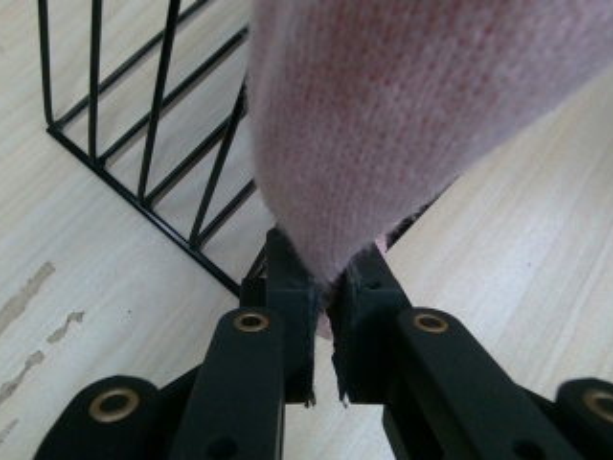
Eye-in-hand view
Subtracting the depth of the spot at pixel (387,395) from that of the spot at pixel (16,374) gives 8.6 cm.
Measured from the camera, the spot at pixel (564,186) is 22.8 cm away.
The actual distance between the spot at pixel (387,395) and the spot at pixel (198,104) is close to 18.1 cm.
